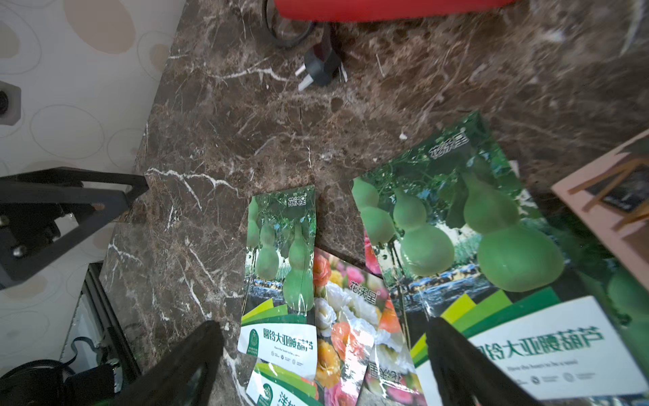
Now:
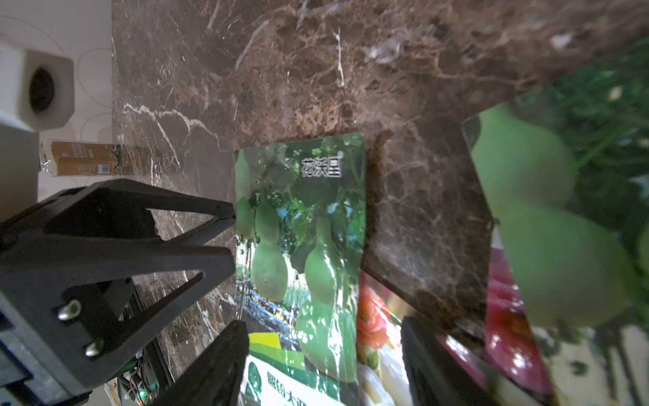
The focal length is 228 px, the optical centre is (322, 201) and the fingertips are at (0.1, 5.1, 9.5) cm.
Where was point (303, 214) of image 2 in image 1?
[288, 225]
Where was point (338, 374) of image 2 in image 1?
[305, 307]
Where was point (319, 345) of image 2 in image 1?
[295, 295]
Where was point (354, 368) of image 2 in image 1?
[312, 300]
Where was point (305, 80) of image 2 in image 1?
[293, 164]
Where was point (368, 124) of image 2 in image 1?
[321, 183]
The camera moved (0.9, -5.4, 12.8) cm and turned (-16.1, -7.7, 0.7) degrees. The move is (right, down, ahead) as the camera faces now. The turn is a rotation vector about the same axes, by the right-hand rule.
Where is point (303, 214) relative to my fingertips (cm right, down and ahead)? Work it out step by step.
In image 1: (288, 225)
Lens distortion: small
Corrected for the turn = (288, 225) rotated by (16.1, 7.7, -0.7) degrees = (319, 161)
Disparity in y = 161 − 214 = -53 px
Pixels from centre = 161 − 201 = -40 px
Depth = (focal length × move down − pixels from centre × move ahead) / disparity = (228 × (-5.4) − (-40) × 12.8) / (-53) = (-1231.2 − (-512)) / (-53) = -719.2 / (-53) = 13.6 cm
Right of the camera = (x − centre x) × depth / focal length = (303 − 322) × 13.6 / 228 = -1.1 cm
Down from the camera = (y − centre y) × depth / focal length = (214 − 201) × 13.6 / 228 = 0.8 cm
Offset = (right, down, depth) − fingertips = (-1.1, 0.8, 13.6) − (0.1, 5.1, 9.5) = (-1.2, -4.3, 4.1) cm
Between the fingers? no
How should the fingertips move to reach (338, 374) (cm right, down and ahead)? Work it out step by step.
In image 1: (305, 307)
Lens distortion: small
Corrected for the turn = (305, 307) rotated by (16.1, 7.7, -0.7) degrees = (337, 236)
Disparity in y = 236 − 374 = -138 px
Pixels from centre = 236 − 201 = 35 px
Depth = (focal length × move down − pixels from centre × move ahead) / disparity = (228 × (-5.4) − 35 × 12.8) / (-138) = (-1231.2 − 448) / (-138) = -1679.2 / (-138) = 12.2 cm
Right of the camera ≈ 0.8 cm
Down from the camera ≈ 8.6 cm
Offset = (right, down, depth) − fingertips = (0.8, 8.6, 12.2) − (0.1, 5.1, 9.5) = (0.7, 3.5, 2.7) cm
Between the fingers? no
